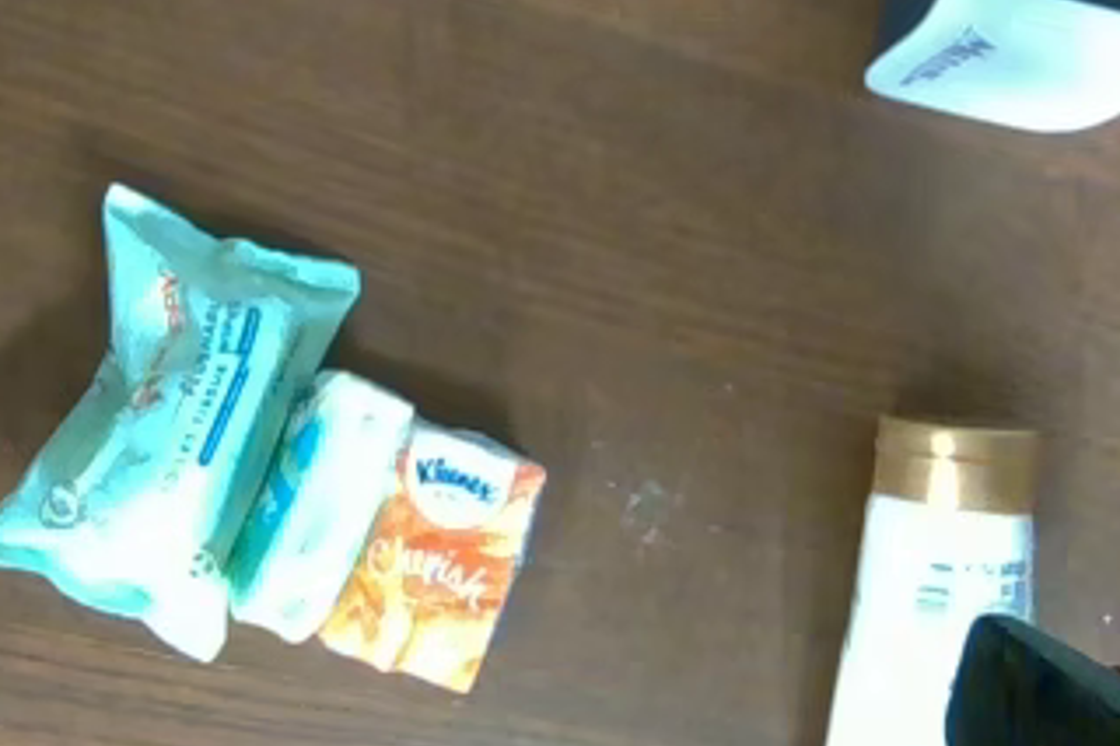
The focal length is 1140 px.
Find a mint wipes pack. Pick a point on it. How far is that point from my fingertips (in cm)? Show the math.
Where the fingertips would meet: pixel (389, 688), depth: about 9.5 cm
Mint wipes pack: pixel (120, 523), depth: about 32.0 cm
Forward = object depth - fingertip depth = 32.0 - 9.5 = 22.5 cm
Right of the fingertips: about -7.8 cm
Down from the fingertips: about 3.3 cm
Distance = sqrt(forward^2 + right^2 + down^2) = sqrt(22.5^2 + (-7.8)^2 + 3.3^2) = 24.0 cm
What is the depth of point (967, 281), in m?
0.409
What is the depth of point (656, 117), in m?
0.397
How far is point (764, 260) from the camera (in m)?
0.399
